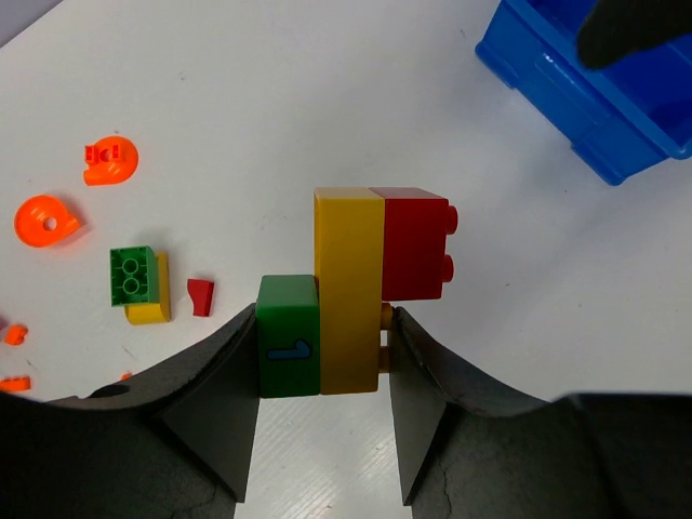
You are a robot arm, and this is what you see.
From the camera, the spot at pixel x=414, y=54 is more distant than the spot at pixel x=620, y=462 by 38.0 centimeters.
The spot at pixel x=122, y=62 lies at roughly 41.1 centimeters from the camera.
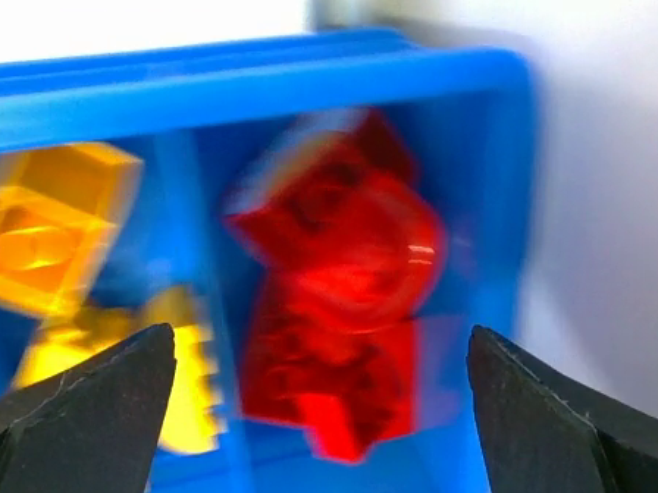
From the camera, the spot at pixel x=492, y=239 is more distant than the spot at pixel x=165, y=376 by 2.2 centimeters.
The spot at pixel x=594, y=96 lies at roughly 13.0 centimeters from the camera.
